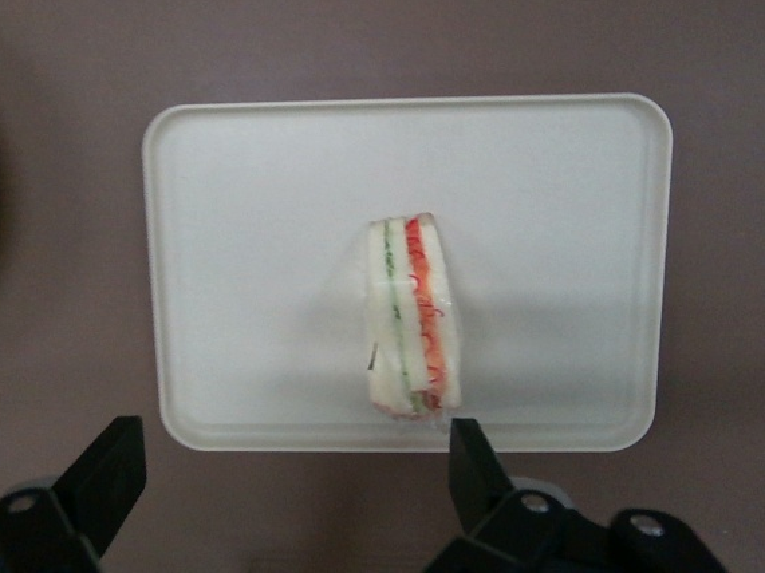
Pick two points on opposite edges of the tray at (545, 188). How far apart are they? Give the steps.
Actual span ~ 37.6 cm
Edge pixels: (152, 272), (662, 272)
Span in the image = 662 - 152 = 510 px
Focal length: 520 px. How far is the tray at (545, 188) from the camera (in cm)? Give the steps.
Depth = focal length * actual span / span in the image = 520 * 37.6 / 510 = 38.3 cm
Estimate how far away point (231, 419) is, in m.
0.406
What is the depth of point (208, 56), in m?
0.372
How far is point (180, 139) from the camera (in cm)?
37.8
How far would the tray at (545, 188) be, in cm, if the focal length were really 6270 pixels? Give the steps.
Depth = focal length * actual span / span in the image = 6270 * 37.6 / 510 = 462.3 cm
